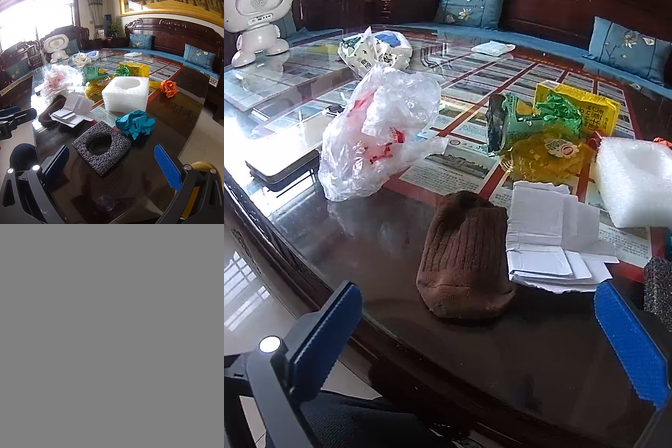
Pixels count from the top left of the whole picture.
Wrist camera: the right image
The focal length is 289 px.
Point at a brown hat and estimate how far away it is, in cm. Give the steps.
Location: (466, 259)
Edges: (421, 255), (506, 255)
Size in pixels = 506 - 421 = 85 px
Actual size ≈ 5.5 cm
Depth = focal length × actual size / size in pixels = 289 × 5.5 / 85 = 18.7 cm
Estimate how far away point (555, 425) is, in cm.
11.7
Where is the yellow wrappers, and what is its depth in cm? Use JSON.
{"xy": [545, 157], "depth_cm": 26.4}
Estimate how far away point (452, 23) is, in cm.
174.6
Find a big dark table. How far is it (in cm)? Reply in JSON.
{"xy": [547, 367], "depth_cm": 14.4}
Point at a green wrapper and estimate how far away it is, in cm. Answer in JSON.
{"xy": [524, 120], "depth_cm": 31.0}
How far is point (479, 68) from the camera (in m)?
0.58
